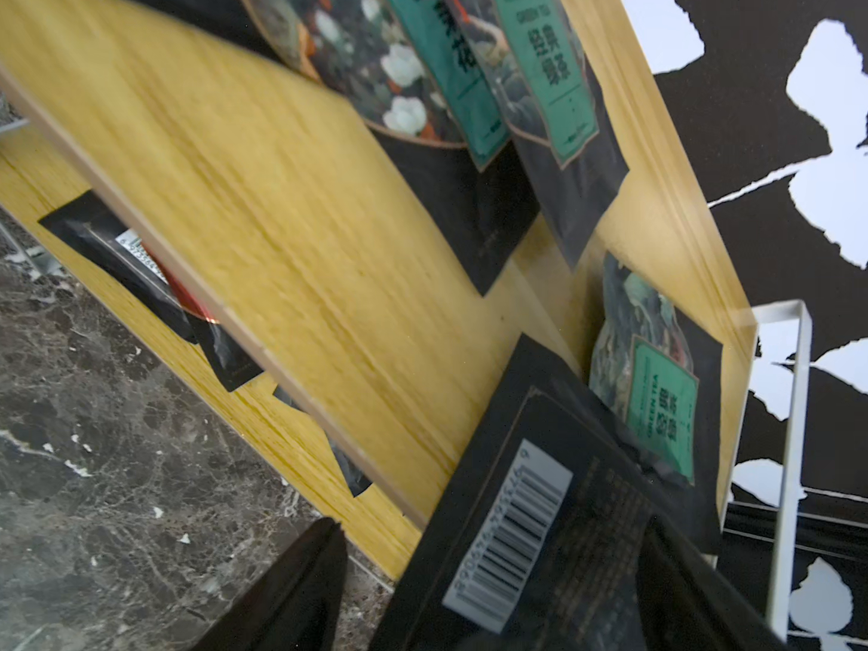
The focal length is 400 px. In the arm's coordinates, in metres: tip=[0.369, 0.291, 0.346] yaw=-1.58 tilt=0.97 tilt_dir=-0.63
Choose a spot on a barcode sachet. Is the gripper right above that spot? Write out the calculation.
Barcode sachet: at (562, 481)
Where the gripper would land: (488, 531)
Offset right in the image: about 0.012 m
Offset up in the image: about 0.011 m
Image right, in the arm's axes = (cos(yaw), sin(yaw)) = (cos(-1.58), sin(-1.58)) = (-0.009, -1.000)
Image up, in the arm's axes = (-sin(yaw), cos(yaw)) = (1.000, -0.009)
Move = offset right * image right + offset up * image up = 0.012 * (-0.009, -1.000) + 0.011 * (1.000, -0.009) = (0.011, -0.012) m
Target = tip + move = (0.369, 0.291) + (0.011, -0.012) = (0.380, 0.279) m
Length of the move = sqrt(0.011^2 + (-0.012)^2) = 0.016 m
Lined up (within 0.02 m)? 0.016 < 0.02, so yes
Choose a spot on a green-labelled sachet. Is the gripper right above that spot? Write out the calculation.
Green-labelled sachet: at (660, 397)
Where the gripper would land: (488, 531)
Offset right in the image: about 0.067 m
Offset up in the image: about 0.032 m
Image right, in the arm's axes = (cos(yaw), sin(yaw)) = (cos(-1.58), sin(-1.58)) = (-0.009, -1.000)
Image up, in the arm's axes = (-sin(yaw), cos(yaw)) = (1.000, -0.009)
Move = offset right * image right + offset up * image up = 0.067 * (-0.009, -1.000) + 0.032 * (1.000, -0.009) = (0.031, -0.067) m
Target = tip + move = (0.369, 0.291) + (0.031, -0.067) = (0.400, 0.224) m
Length of the move = sqrt(0.031^2 + (-0.067)^2) = 0.074 m
Lined up (within 0.02 m)? 0.074 >= 0.02, so no
